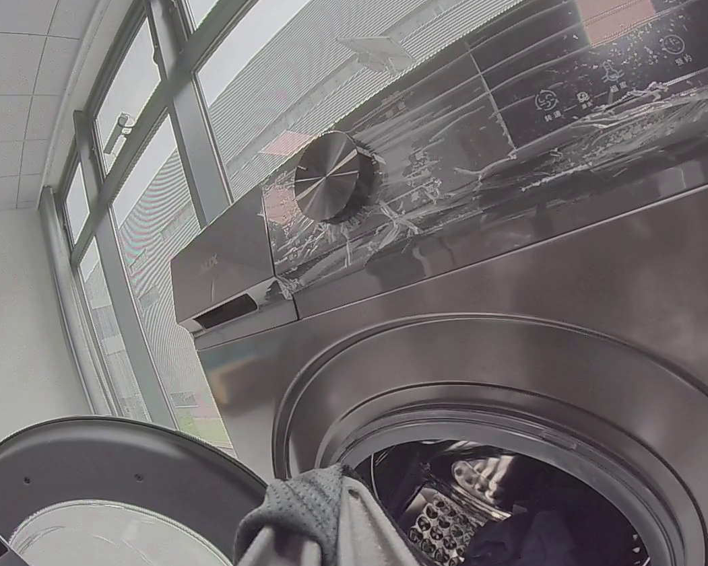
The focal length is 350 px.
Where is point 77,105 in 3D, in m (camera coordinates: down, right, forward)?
(-1.529, -2.283, 2.227)

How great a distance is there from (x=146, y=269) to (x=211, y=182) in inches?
42.09

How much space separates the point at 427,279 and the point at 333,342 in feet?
0.309

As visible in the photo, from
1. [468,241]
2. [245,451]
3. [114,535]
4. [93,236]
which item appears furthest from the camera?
[93,236]

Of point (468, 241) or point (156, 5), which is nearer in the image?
point (468, 241)

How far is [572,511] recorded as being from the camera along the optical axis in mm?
360

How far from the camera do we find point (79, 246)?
2795 mm

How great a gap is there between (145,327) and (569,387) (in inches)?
103.82

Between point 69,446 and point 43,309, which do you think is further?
point 43,309

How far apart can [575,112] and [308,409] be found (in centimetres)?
29.4

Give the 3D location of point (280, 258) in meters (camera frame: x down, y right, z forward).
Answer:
(-0.020, -0.057, 0.267)

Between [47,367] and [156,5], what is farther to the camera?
[47,367]

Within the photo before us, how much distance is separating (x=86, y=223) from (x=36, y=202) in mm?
1387

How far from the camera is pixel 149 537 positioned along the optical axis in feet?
0.850

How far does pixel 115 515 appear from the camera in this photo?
25.7 centimetres

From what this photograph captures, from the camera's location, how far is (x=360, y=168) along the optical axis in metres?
0.207

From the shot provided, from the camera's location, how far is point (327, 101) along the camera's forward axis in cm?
111.1

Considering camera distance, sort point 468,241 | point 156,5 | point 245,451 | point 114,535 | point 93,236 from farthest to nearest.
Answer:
point 93,236
point 156,5
point 245,451
point 114,535
point 468,241

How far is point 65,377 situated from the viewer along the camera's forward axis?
9.144 feet

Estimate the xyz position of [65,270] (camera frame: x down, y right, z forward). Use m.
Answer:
(-0.159, -3.023, 2.961)

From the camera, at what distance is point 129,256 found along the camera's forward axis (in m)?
2.227

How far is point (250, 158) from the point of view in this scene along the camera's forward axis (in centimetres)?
136.0

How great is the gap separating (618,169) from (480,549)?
50.5 centimetres
